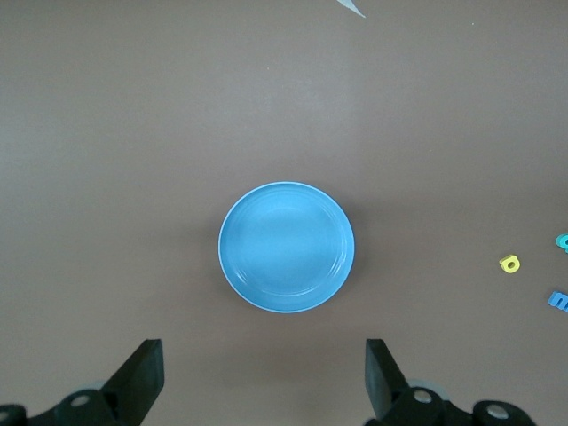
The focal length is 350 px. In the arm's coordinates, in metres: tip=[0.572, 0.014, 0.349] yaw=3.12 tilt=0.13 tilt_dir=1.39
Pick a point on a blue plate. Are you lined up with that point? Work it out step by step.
Blue plate: at (287, 243)
Spot straight below the gripper: (284, 209)
Error right in the image ≈ 0.003 m
Error up in the image ≈ -0.053 m
Image right, in the arm's axes = (cos(yaw), sin(yaw)) = (cos(3.12), sin(3.12)) = (-1.000, 0.022)
Image up, in the arm's axes = (-sin(yaw), cos(yaw)) = (-0.022, -1.000)
Move = error right · image right + error up · image up = 0.003 · (-1.000, 0.022) + (-0.053) · (-0.022, -1.000) = (-0.002, 0.053) m
New position = tip + move = (0.572, 0.014) + (-0.002, 0.053) = (0.570, 0.067) m
Length of the move = √((-0.002)² + 0.053²) = 0.053 m
Lined up (within 0.02 m)? 0.053 ≥ 0.02, so no
